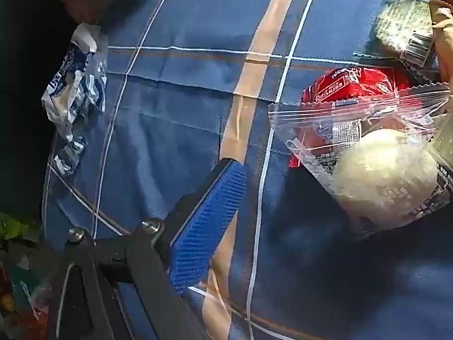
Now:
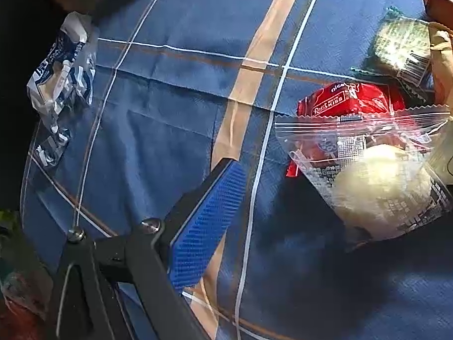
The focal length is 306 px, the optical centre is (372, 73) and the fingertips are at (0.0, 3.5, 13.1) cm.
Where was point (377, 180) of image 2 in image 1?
[375, 166]
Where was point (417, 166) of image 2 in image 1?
[417, 149]
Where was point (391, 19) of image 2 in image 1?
[391, 0]
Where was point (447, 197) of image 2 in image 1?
out of view
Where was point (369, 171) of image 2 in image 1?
[367, 156]
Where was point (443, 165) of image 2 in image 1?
[450, 148]
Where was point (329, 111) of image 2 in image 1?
[329, 97]
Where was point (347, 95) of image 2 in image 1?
[348, 80]
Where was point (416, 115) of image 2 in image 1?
[415, 95]
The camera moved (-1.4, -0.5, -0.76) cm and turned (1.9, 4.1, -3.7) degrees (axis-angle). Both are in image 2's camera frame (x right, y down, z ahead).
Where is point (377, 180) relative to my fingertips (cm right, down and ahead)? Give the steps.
Same point in image 1: (375, 166)
Lens distortion: small
Without the rotation = (375, 166) rotated by (-1.9, -4.1, 3.7) degrees = (347, 177)
Parallax in x = 347 - 377 = -30 px
Pixels from centre = 347 - 372 = -25 px
Depth = (focal length * move right - pixels from centre * move ahead) / parallax = (306 * (-1.4) - (-25) * (-0.76)) / (-30) = (-428.4 - 19) / (-30) = -447.4 / (-30) = 14.9 cm
Right of the camera: about 0.3 cm
Down from the camera: about 5.5 cm
Offset = (right, down, depth) - fingertips = (0.3, 5.5, 14.9) - (0.0, 3.5, 13.1) = (0.3, 2.0, 1.8) cm
Would closing now pinch that exact spot? no
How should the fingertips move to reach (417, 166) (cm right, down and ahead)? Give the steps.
Same point in image 1: (417, 149)
Lens distortion: small
Without the rotation = (417, 149) rotated by (-1.9, -4.1, 3.7) degrees = (390, 161)
Parallax in x = 390 - 417 = -27 px
Pixels from centre = 390 - 372 = 18 px
Depth = (focal length * move right - pixels from centre * move ahead) / parallax = (306 * (-1.4) - 18 * (-0.76)) / (-27) = (-428.4 - (-13.68)) / (-27) = -414.72 / (-27) = 15.4 cm
Right of the camera: about 2.4 cm
Down from the camera: about 4.8 cm
Offset = (right, down, depth) - fingertips = (2.4, 4.8, 15.4) - (0.0, 3.5, 13.1) = (2.4, 1.3, 2.3) cm
Would closing now pinch that exact spot? no
